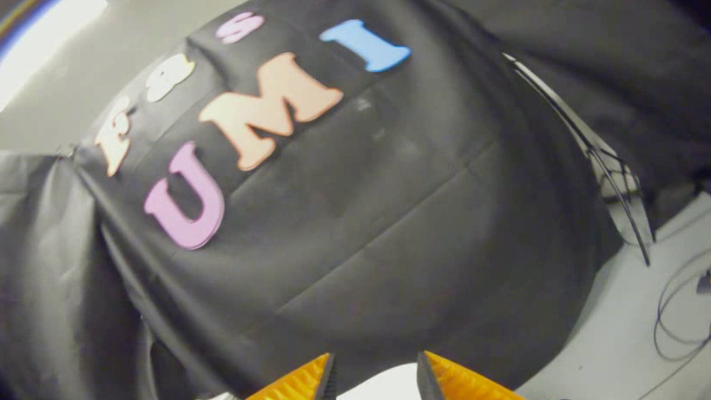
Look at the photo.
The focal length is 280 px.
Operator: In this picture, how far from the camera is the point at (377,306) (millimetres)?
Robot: ~653 mm.
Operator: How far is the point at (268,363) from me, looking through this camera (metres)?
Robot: ~0.658 m.
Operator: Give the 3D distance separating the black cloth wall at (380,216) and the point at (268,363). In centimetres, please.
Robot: ~59.3 cm.
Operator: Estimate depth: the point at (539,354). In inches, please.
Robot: ~22.0 in.
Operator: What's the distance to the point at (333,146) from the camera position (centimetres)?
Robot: ~74.6 cm.
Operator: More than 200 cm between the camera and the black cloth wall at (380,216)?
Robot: No.
